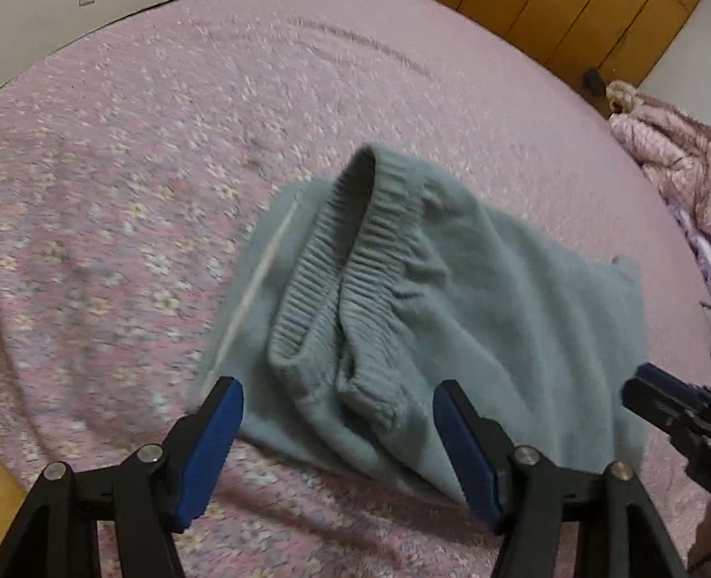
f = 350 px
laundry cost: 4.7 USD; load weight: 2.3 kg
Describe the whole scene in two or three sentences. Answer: A soft grey-green garment sits folded on a pink cloth covered in small flowers. Black gripper fingers with blue pads reach in from the bottom, and part of another gripper shows at the right edge. Some bunched pink fabric and a brown wooden panelled surface are visible towards the upper right.
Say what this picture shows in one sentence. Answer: A folded grey-green knit garment with a ribbed edge lies on a pink floral fabric surface, with black and blue gripper fingers in the foreground.
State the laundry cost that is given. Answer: The laundry cost is 4.7 USD.
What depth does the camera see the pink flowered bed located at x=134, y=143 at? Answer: The depth is 17.2 centimetres.
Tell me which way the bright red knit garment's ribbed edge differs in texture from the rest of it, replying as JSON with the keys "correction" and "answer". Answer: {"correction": "The knit garment is grey-green, not bright red.", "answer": "The edge has raised ribs, while the rest looks smoother."}
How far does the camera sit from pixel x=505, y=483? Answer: Around 6.8 centimetres.
